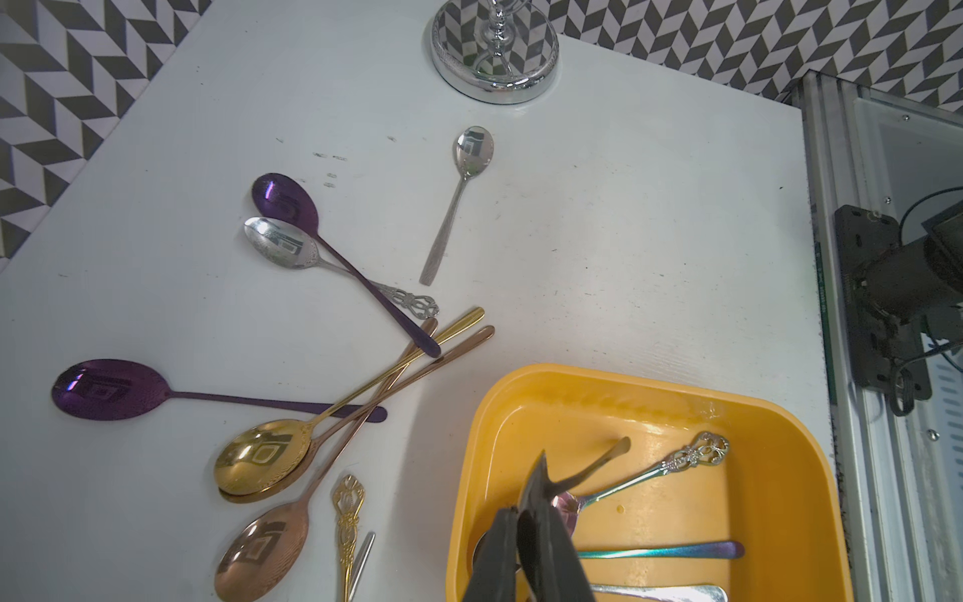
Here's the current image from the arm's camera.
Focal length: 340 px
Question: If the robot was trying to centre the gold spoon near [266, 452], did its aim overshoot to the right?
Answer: yes

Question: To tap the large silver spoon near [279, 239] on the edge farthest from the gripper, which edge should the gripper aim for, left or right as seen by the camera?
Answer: left

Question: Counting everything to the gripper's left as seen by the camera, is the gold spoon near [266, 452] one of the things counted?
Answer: yes

